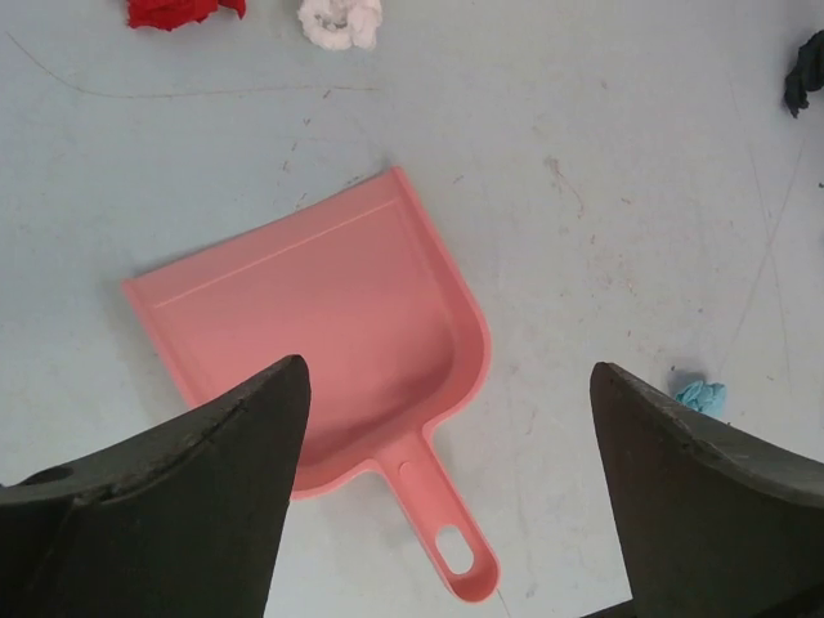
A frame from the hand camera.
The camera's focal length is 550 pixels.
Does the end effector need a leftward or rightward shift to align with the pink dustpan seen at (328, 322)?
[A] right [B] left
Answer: B
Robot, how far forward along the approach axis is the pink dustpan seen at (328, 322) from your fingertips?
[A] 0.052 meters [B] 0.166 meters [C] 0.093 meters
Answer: C
